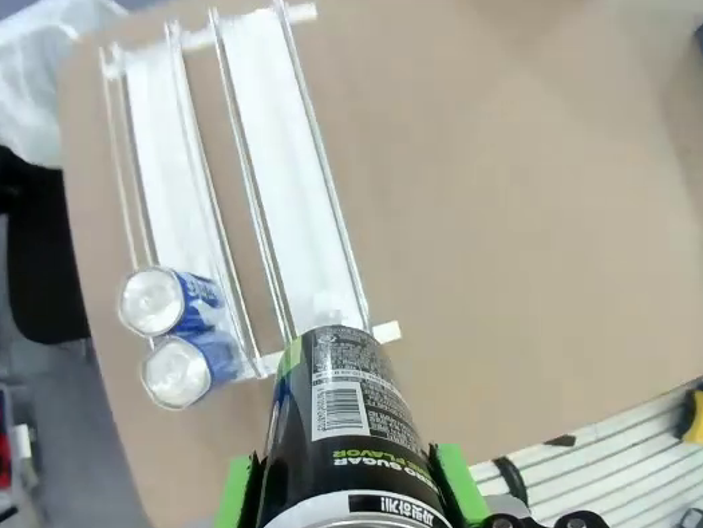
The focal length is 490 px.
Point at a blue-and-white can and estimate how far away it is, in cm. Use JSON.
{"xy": [185, 367], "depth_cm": 33.5}
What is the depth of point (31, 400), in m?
1.355
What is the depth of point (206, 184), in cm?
46.7
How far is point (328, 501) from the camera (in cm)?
10.0
